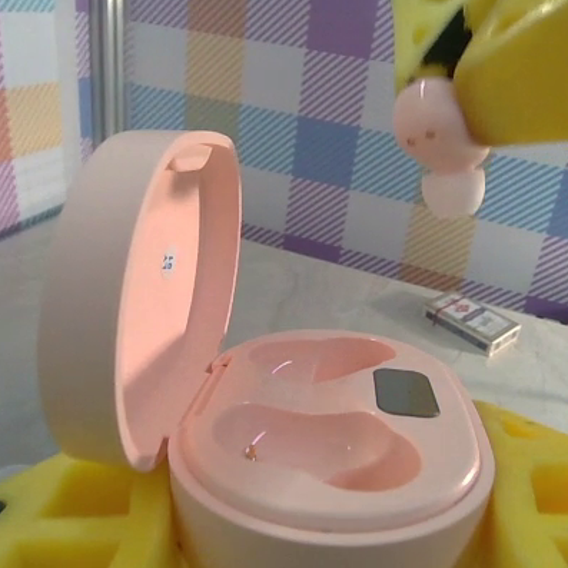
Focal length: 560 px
- Does dragging the small box @ <465, 316> leftward take it away from the middle of the image?
- no
- Which side of the image has the lid in it, left or right?
- left
- For the slowest grab of the lid, should the gripper parked at the left or right edge of the picture be used?
- right
